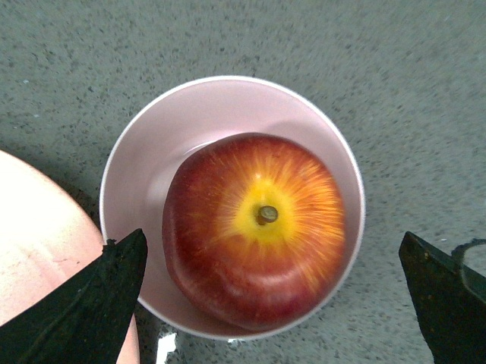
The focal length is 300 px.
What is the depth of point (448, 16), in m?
0.239
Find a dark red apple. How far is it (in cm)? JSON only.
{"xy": [254, 227], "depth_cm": 10.3}
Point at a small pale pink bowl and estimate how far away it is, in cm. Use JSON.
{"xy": [151, 151], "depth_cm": 14.7}
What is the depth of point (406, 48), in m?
0.224
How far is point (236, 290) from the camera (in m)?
0.100
